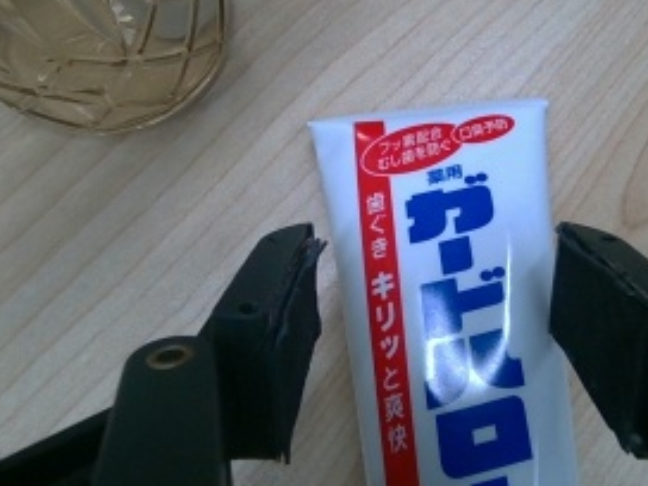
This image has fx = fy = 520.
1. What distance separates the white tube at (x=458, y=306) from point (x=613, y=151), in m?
Close to 0.069 metres.
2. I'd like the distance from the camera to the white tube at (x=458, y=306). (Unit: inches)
Roughly 4.2 inches.
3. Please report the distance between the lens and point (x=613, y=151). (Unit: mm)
That's 133 millimetres.
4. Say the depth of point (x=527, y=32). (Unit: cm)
It's roughly 14.2 centimetres from the lens.
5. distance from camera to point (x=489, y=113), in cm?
Depth: 12.4 centimetres.
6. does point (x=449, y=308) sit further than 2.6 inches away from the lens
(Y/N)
Y
